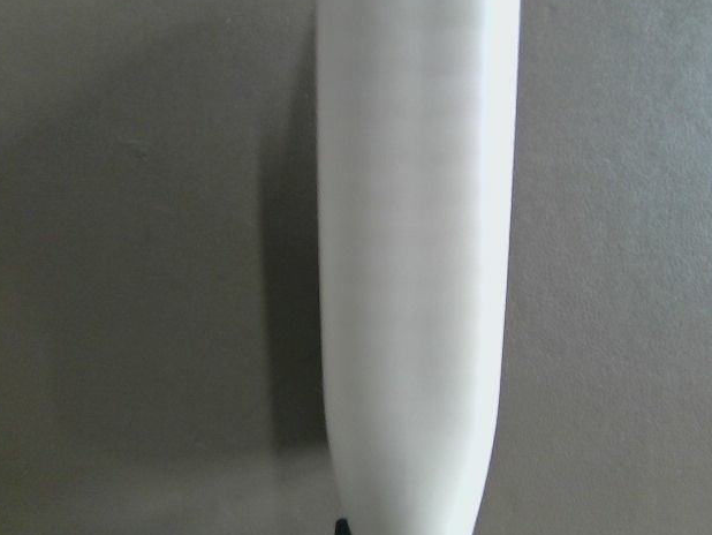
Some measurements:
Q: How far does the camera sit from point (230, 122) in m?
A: 0.167 metres
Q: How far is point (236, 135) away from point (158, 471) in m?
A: 0.111 metres
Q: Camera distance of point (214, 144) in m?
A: 0.168 metres
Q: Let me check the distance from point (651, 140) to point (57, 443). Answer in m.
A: 0.216 metres
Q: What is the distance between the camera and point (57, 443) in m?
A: 0.172 metres
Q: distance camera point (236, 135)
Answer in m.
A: 0.168 metres
